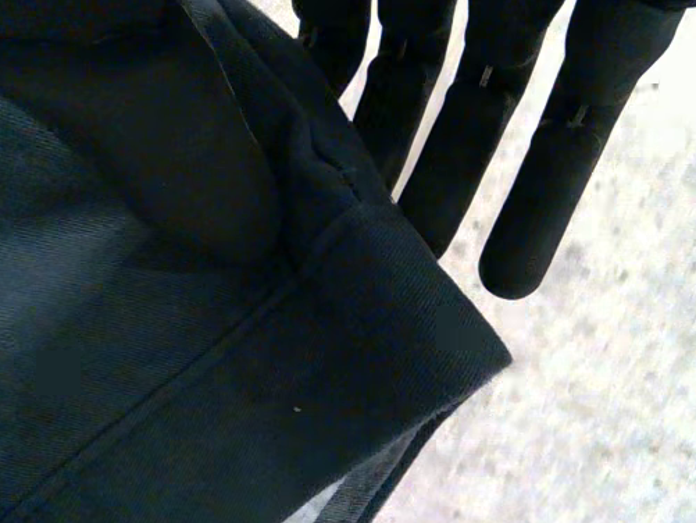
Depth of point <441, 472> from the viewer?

Around 516 mm

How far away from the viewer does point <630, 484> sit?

Around 464 mm

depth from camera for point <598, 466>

Around 473 mm

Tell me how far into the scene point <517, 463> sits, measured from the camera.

Around 494 mm

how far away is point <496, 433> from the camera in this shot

Around 504 mm

